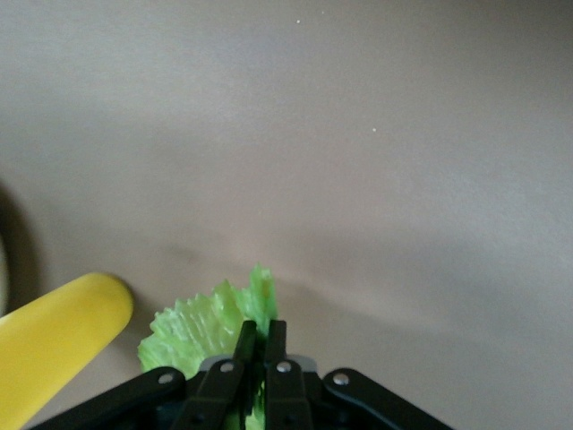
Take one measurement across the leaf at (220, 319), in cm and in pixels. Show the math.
Actual size: about 8.0 cm
Endpoints: (140, 361), (274, 292)
Size in pixels = sqrt((274 - 140)^2 + (361 - 292)^2) = 151 px
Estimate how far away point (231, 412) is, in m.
0.10
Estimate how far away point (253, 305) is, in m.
0.16
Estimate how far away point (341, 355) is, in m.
0.24
